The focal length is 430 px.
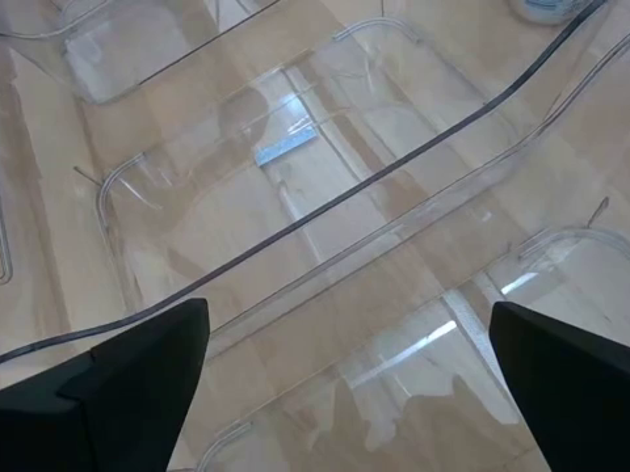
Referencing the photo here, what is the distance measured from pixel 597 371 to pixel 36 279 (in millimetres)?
289

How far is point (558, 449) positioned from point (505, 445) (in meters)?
0.102

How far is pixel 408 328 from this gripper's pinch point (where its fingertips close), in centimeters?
9.6

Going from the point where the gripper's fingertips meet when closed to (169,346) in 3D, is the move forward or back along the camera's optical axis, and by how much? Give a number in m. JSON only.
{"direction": "back", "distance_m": 0.026}

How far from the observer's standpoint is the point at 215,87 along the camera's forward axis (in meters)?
0.288

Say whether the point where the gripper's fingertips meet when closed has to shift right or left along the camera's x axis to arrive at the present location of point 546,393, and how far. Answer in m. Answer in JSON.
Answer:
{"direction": "right", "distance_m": 0.037}

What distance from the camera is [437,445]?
0.175m

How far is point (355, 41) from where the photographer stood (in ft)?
0.901

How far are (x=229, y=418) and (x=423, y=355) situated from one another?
0.311 ft

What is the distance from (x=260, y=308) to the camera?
21.7 cm

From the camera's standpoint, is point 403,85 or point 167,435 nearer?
point 167,435

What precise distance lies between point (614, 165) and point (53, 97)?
1.229ft

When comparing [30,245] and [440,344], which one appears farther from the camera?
[30,245]

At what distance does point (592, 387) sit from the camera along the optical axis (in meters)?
0.073

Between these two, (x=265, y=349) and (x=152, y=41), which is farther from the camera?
(x=152, y=41)

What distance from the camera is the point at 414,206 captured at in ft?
0.720

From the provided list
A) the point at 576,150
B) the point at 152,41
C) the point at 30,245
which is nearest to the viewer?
the point at 576,150

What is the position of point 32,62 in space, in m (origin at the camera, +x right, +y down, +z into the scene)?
(-0.237, -0.145, 0.349)

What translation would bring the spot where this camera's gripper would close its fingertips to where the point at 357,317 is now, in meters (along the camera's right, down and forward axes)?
(0.011, 0.020, 0.094)

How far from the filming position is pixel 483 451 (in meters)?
0.170

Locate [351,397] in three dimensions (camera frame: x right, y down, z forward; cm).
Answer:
(1.6, 7.3, 19.0)

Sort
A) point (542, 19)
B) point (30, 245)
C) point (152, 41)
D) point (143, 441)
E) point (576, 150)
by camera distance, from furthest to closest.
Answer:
point (152, 41)
point (30, 245)
point (542, 19)
point (576, 150)
point (143, 441)

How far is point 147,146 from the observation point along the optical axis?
0.280 metres

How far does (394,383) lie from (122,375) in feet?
0.476

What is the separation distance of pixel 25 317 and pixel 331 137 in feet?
0.692

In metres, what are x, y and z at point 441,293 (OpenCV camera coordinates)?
(0.059, 0.027, 0.199)

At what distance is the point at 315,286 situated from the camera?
215 millimetres
